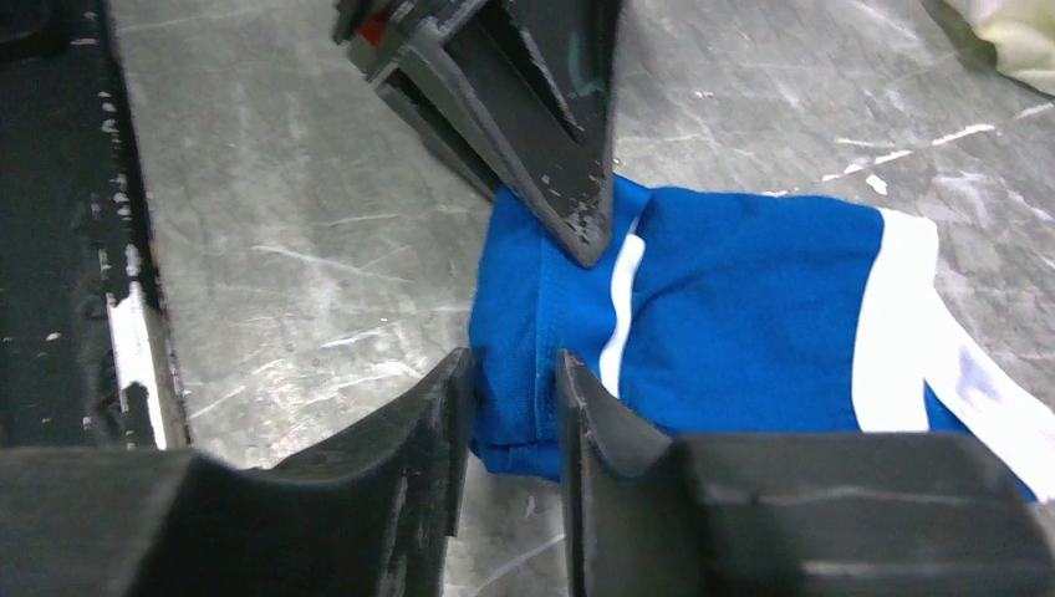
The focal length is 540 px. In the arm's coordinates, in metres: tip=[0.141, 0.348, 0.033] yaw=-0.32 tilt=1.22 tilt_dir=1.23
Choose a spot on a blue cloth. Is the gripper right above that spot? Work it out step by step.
Blue cloth: pixel (753, 273)
Spot straight below the gripper: (516, 363)
Error right in the image ≈ 0.076 m
Error up in the image ≈ 0.031 m
Image right, in the arm's axes = (cos(yaw), sin(yaw)) = (cos(-0.32), sin(-0.32)) = (0.949, -0.315)
Image up, in the arm's axes = (-sin(yaw), cos(yaw)) = (0.315, 0.949)
Move = error right × image right + error up × image up = 0.076 × (0.949, -0.315) + 0.031 × (0.315, 0.949) = (0.082, 0.005) m
Goal = tip + move = (0.141, 0.348) + (0.082, 0.005) = (0.223, 0.353) m
Length of the move = √(0.082² + 0.005²) = 0.082 m
Lined up (within 0.02 m)? 0.082 ≥ 0.02, so no
